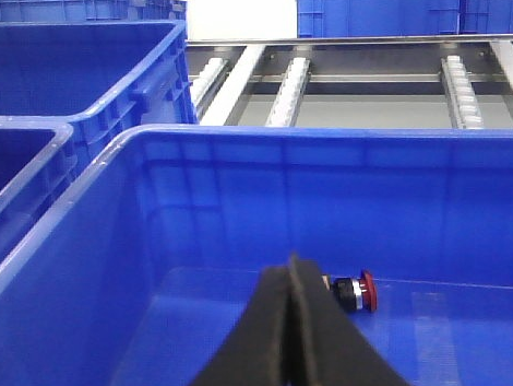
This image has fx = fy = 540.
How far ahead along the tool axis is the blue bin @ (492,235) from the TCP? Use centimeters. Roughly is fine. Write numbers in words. thirty-three centimetres
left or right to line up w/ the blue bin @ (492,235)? right
